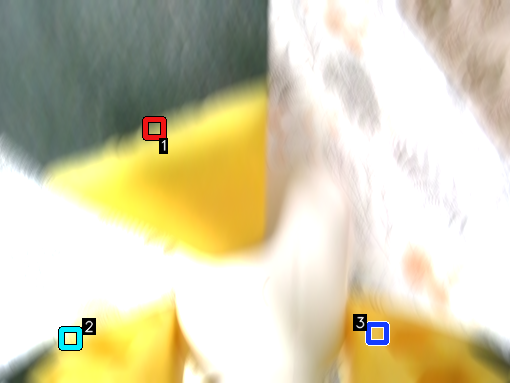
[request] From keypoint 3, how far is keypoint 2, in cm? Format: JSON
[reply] {"estimate_cm": 6.7}
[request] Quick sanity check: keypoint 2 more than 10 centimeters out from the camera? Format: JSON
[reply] {"estimate": false}
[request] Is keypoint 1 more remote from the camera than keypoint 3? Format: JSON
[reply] {"estimate": false}
